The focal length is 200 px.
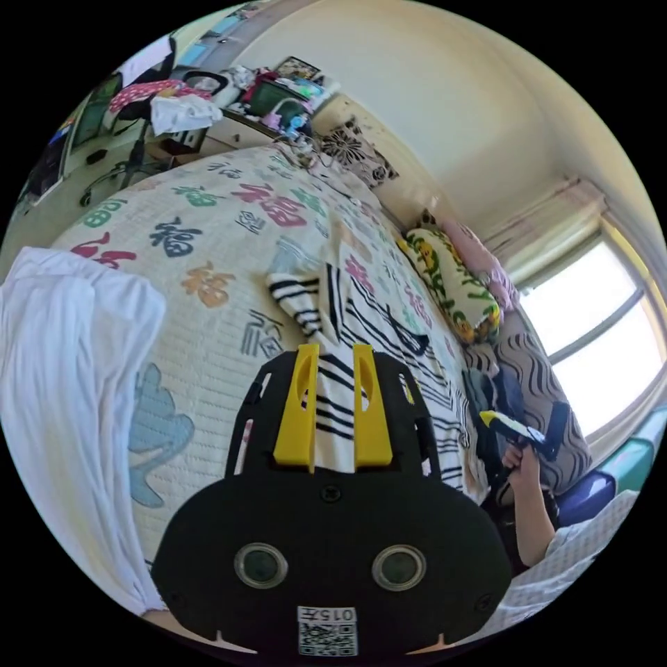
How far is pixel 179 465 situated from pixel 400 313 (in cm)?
67.1

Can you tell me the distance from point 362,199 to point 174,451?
5.114ft

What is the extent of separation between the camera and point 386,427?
0.071 metres

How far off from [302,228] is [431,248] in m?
1.168

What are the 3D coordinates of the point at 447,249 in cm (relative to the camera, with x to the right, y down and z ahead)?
(84.5, -68.4, 125.1)

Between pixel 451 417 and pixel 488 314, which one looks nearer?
pixel 451 417

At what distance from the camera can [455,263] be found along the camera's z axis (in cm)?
119.9

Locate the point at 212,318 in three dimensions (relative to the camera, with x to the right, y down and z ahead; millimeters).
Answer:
(-173, -30, 243)

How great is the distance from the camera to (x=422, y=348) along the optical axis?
2.040 feet

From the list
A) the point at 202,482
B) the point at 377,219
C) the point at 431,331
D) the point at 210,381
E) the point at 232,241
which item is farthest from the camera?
the point at 377,219

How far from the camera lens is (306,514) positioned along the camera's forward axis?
41 millimetres

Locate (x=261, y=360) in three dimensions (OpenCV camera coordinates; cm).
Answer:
(-10.6, 2.9, 26.8)

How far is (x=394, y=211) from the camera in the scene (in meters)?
1.675

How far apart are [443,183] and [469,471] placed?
238.8 cm

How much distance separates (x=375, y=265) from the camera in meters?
0.714

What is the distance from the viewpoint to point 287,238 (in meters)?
0.433

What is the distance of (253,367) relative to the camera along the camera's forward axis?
10.04 inches

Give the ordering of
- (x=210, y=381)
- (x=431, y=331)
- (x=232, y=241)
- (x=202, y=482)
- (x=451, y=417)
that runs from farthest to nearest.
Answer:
(x=431, y=331)
(x=451, y=417)
(x=232, y=241)
(x=210, y=381)
(x=202, y=482)

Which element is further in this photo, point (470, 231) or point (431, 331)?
point (470, 231)

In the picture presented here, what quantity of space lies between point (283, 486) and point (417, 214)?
229.7cm

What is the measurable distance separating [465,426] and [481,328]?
2.919 ft

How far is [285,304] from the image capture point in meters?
0.324

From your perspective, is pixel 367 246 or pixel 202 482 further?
pixel 367 246
